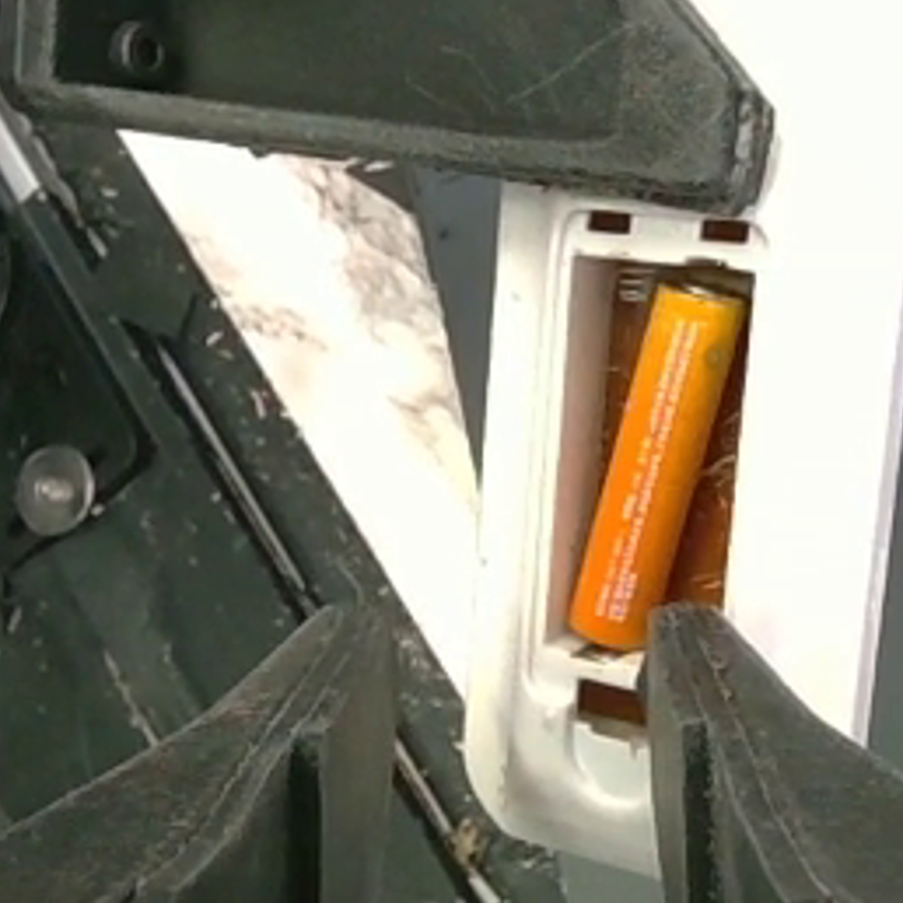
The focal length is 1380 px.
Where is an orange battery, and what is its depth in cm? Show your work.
Location: (687, 358)
Endpoints: (609, 644), (704, 289)
Size in pixels = √((704 - 609)² + (644 - 289)²) = 367 px
Physical size ≈ 4.1 cm
Distance = focal length · physical size / size in pixels = 1380 · 4.1 / 367 = 15.4 cm
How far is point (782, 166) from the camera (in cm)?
14.3
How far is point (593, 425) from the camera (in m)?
0.162
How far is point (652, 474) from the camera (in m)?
0.152
